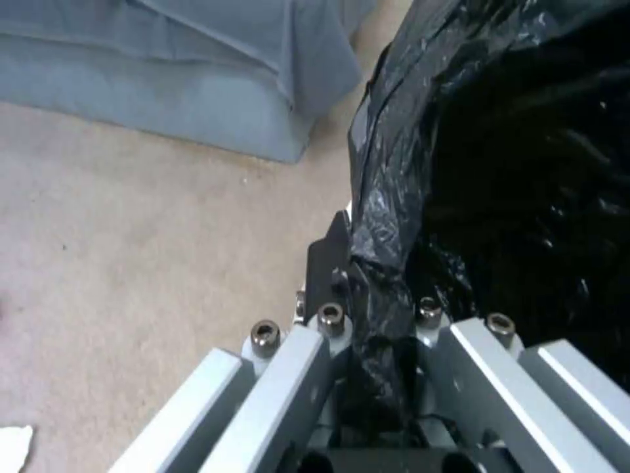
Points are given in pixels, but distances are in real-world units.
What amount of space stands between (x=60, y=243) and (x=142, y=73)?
306 mm

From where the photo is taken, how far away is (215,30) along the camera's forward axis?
52.3cm

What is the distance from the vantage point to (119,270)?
1.946ft

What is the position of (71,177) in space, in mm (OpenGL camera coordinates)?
(-558, 110, -731)

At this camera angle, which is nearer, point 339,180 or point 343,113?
point 339,180

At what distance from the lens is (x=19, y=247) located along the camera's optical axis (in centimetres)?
64.1

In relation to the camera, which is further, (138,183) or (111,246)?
(138,183)

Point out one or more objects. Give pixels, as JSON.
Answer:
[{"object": "crinkled black bag", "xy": [393, 197]}]

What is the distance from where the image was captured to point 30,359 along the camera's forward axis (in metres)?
0.522

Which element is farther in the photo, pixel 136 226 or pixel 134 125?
pixel 134 125

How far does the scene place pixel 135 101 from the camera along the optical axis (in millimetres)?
716

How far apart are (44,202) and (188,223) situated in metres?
0.354

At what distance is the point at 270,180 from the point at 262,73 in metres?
0.167

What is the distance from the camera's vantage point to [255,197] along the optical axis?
25.60 inches

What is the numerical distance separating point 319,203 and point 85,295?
0.445 metres

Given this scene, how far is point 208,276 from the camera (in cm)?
56.9

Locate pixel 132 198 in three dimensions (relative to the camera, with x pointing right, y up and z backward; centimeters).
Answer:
(-38.7, 6.9, -68.1)

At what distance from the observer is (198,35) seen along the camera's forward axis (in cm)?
54.1
